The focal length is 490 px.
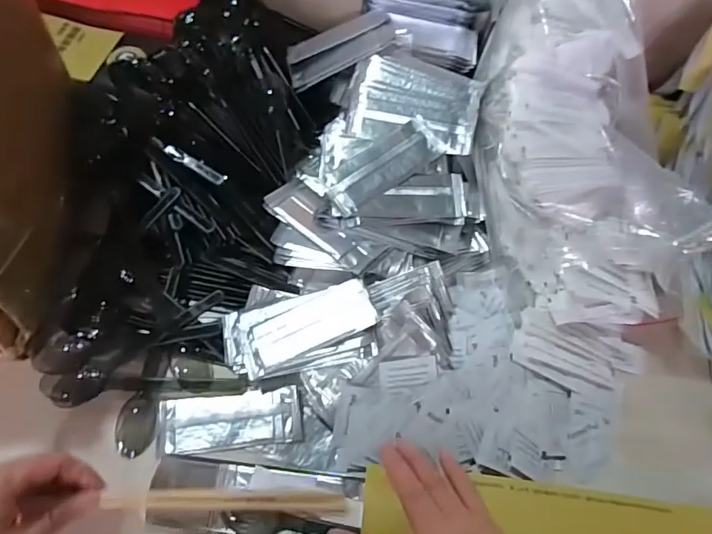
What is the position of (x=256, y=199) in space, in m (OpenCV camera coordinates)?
(-0.101, -0.068, 0.491)

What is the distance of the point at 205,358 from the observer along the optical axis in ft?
1.471

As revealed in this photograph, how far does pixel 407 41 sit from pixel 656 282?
348 mm

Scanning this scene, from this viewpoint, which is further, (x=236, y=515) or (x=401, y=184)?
(x=401, y=184)

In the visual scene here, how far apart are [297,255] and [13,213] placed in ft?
0.738

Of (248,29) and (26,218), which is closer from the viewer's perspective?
(26,218)

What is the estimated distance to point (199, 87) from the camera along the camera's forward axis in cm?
48.5

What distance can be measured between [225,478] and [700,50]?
62.5cm

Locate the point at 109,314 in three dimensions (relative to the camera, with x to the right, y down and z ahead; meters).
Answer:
(-0.231, 0.045, 0.456)

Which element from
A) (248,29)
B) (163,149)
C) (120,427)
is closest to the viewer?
(120,427)

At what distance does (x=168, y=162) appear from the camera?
469 mm

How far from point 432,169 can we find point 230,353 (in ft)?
0.840

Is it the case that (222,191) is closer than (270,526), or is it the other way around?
(270,526)

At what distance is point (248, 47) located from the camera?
53.0 cm

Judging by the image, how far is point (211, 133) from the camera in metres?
0.487

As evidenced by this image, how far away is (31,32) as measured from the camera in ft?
1.269

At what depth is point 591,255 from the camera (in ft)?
1.537

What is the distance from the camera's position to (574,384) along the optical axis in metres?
0.457

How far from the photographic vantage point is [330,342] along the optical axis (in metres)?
0.429

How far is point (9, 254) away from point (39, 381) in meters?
0.124

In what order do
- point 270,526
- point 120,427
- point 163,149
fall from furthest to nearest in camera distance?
point 163,149
point 120,427
point 270,526

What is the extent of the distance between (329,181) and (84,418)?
302mm

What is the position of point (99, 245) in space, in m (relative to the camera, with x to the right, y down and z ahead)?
(-0.253, -0.022, 0.479)
